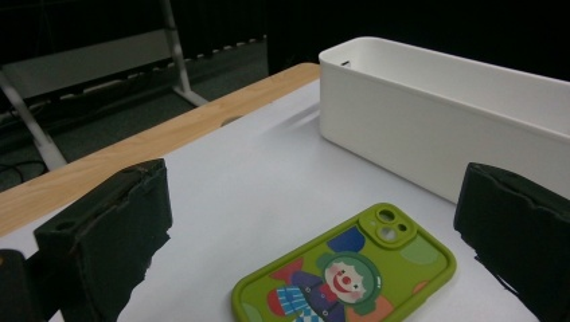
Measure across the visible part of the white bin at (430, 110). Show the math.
Physical size ≈ 13.0 cm
Edge pixels: (430, 189), (460, 58)
Size in the image = √((460 - 430)² + (189 - 58)²) = 134 px
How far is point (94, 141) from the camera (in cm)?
143.7
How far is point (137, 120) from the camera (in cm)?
159.3
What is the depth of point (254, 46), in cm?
251.7
